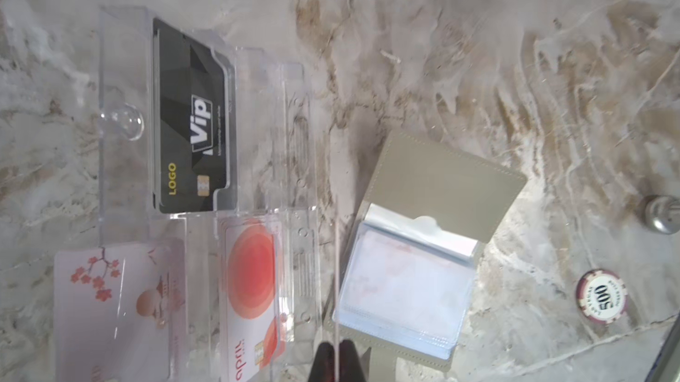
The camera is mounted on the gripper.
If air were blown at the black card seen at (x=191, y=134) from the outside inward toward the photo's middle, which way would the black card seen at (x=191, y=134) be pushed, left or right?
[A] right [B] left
A
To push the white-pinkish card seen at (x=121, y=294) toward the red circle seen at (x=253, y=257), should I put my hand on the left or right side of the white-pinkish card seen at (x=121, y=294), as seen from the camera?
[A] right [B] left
B
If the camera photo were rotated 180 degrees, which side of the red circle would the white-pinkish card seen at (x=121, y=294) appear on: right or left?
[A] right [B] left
A
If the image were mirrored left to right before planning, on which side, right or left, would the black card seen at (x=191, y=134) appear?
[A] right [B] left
A
